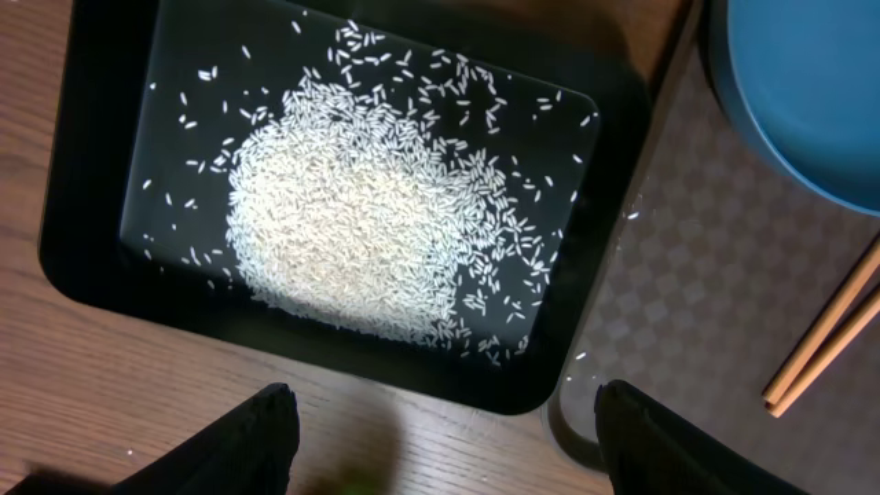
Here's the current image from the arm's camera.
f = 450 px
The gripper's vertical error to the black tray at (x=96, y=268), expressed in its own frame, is 4.5 centimeters down.
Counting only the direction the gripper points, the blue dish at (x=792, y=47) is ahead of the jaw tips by 19.8 centimeters.
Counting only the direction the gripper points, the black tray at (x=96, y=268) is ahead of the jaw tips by 14.3 centimeters.
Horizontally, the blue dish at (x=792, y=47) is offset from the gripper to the right.
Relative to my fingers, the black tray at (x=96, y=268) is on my left.
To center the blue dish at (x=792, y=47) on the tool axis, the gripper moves 19.3 centimeters right and 6.5 centimeters up.
